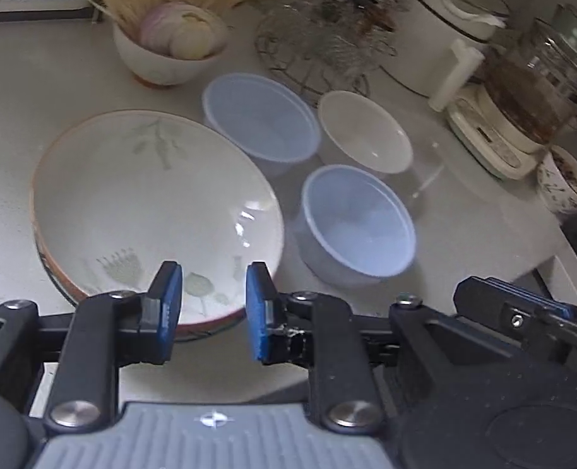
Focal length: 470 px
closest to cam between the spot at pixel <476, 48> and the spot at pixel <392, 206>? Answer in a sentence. The spot at pixel <392, 206> is in front.
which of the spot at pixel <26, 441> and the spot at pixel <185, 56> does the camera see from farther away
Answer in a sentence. The spot at pixel <185, 56> sits farther back.
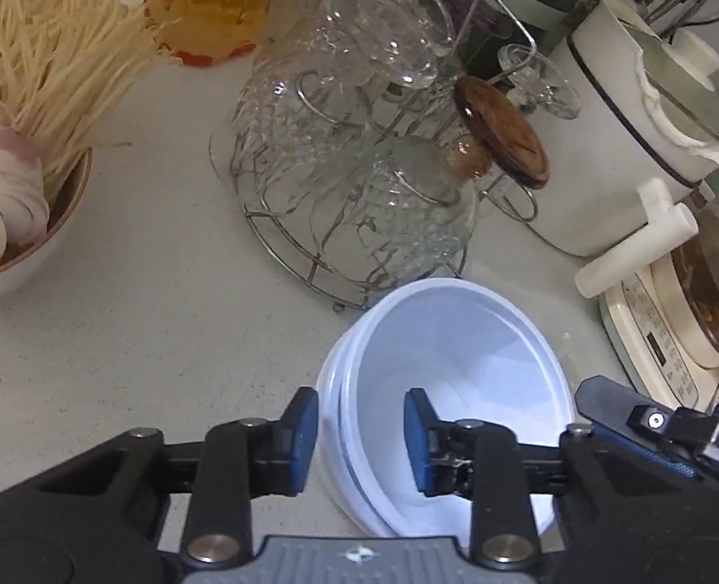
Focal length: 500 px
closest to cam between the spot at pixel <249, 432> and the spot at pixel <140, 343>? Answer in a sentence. The spot at pixel <249, 432> is in front.
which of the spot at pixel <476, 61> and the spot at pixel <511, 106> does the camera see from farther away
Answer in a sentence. The spot at pixel <476, 61> sits farther back.
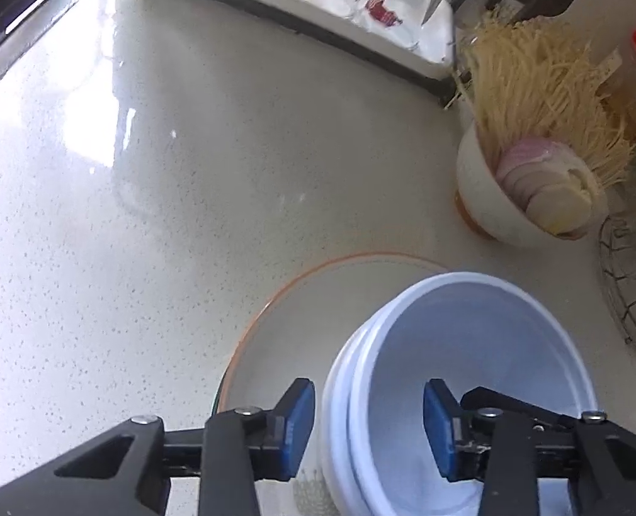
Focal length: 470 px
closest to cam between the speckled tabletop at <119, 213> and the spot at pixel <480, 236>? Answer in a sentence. The speckled tabletop at <119, 213> is in front.
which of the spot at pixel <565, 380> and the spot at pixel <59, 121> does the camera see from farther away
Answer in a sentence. The spot at pixel <59, 121> sits farther back.
